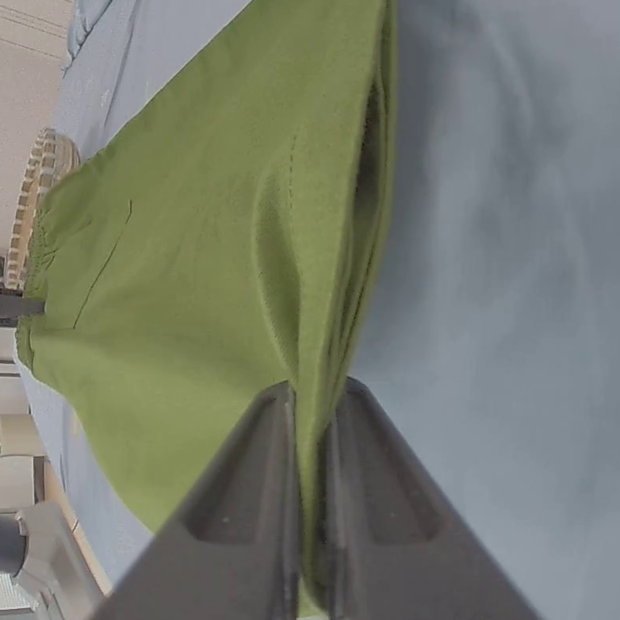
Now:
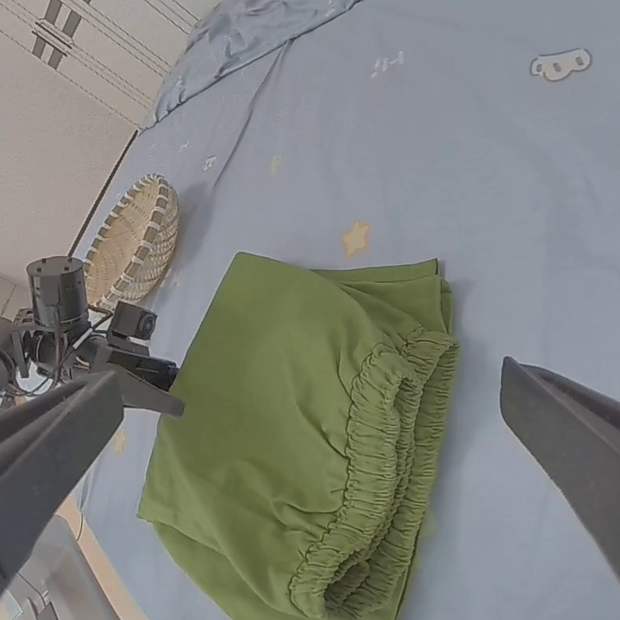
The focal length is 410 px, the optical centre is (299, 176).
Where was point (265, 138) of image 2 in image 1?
[141, 58]
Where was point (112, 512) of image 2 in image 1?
[81, 499]
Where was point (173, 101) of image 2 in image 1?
[79, 33]
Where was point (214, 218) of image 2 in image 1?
hidden
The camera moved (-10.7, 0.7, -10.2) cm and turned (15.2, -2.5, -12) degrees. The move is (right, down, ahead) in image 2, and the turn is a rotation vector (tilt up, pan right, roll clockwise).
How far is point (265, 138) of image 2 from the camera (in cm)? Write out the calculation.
Match in image 1: (141, 58)
Lens distortion: too large to triangulate
Depth by eye ≈ 64.0 cm
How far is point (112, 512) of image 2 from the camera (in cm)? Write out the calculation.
Match in image 1: (81, 499)
Lens distortion: too large to triangulate
Depth by eye ≈ 38.9 cm
